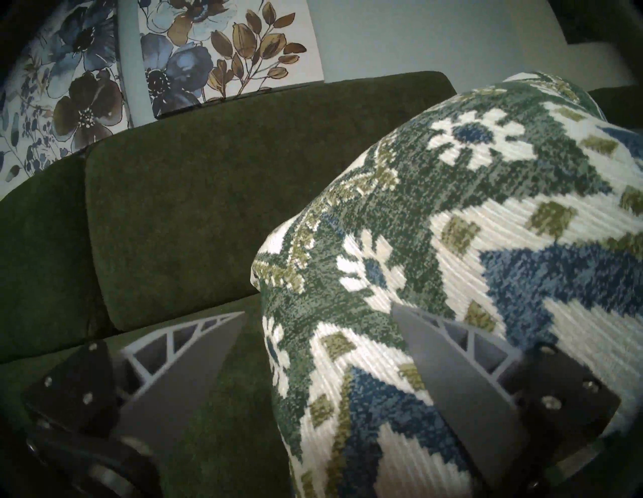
<question>Determine the additional camera distance of the point at (x=101, y=126) over the point at (x=255, y=141).
A. 20 cm B. 63 cm C. 35 cm D. 114 cm</question>
<answer>A.</answer>
<question>I want the one farther from the camera, the point at (x=369, y=124) or the point at (x=139, y=187).
A. the point at (x=369, y=124) B. the point at (x=139, y=187)</question>
<answer>A.</answer>
<question>i need the depth for the point at (x=103, y=182)
A. 45 cm B. 75 cm C. 124 cm</question>
<answer>A.</answer>
<question>quick check: the point at (x=204, y=62) or the point at (x=375, y=32) closer to cam?
A. the point at (x=204, y=62) B. the point at (x=375, y=32)</question>
<answer>A.</answer>
<question>Using depth, how far is the point at (x=369, y=124) from the point at (x=103, y=182)?
A. 33 cm B. 60 cm</question>
<answer>B.</answer>
<question>How far is the point at (x=255, y=141) to the point at (x=139, y=187)?
A. 12 cm B. 5 cm C. 56 cm D. 26 cm</question>
<answer>D.</answer>
